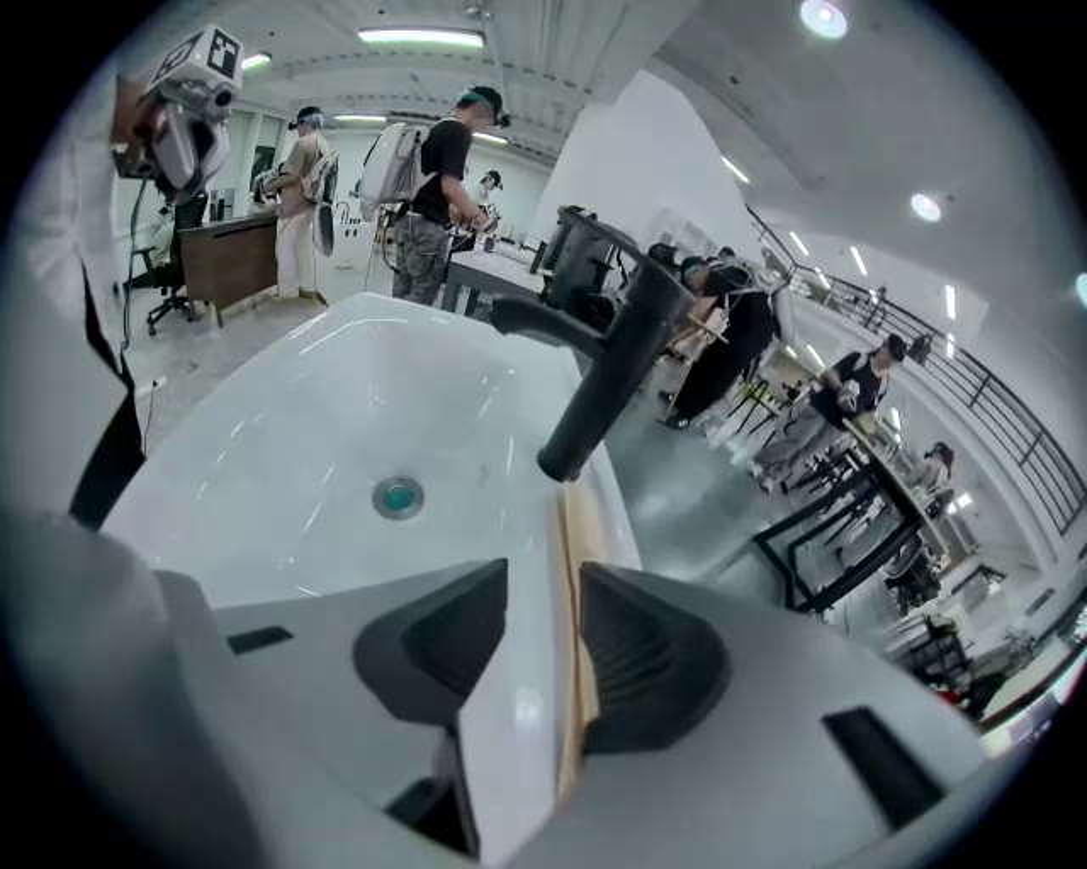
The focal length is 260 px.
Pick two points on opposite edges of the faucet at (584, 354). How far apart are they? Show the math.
Real size ≈ 11.0 cm
Edges: (502, 297), (635, 389)
Size in the image = √((635 - 502)² + (389 - 297)²) = 162 px
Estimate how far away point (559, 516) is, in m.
0.201
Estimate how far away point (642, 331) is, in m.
0.155
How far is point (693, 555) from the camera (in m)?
0.903
